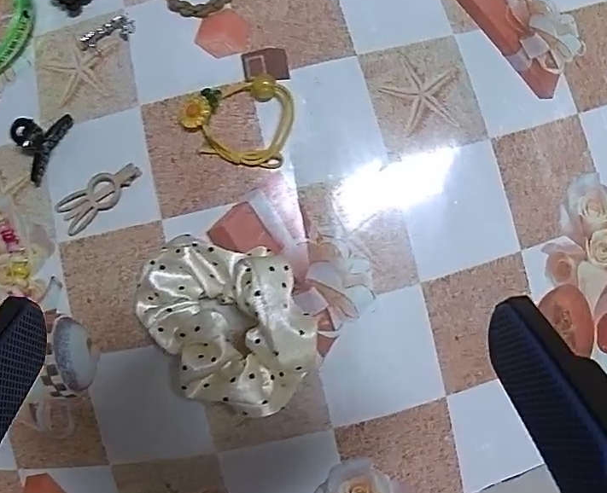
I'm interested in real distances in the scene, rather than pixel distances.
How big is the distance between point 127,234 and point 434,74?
19.7 centimetres

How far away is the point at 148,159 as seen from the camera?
0.281 metres

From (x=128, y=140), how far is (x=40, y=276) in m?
0.096

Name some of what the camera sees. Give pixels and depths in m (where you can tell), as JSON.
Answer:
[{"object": "yellow flower hair tie", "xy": [247, 117]}, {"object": "cream dotted scrunchie", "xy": [232, 321], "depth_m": 0.256}, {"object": "beige clip", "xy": [99, 198], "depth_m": 0.278}]

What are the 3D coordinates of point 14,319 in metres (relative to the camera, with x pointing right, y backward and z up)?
(-0.061, -0.099, -0.018)

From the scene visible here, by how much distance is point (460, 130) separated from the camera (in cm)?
28.6

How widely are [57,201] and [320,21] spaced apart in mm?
187

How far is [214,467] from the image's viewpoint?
0.274m

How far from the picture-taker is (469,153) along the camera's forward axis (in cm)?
28.5

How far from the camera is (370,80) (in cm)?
28.6

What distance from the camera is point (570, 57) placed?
286 mm

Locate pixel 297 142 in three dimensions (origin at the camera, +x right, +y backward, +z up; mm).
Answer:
(-3, -284, 57)

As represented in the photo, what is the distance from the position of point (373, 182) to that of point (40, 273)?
0.197 meters

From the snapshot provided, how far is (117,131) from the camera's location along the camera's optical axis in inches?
11.07

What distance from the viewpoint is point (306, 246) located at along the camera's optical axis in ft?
0.924
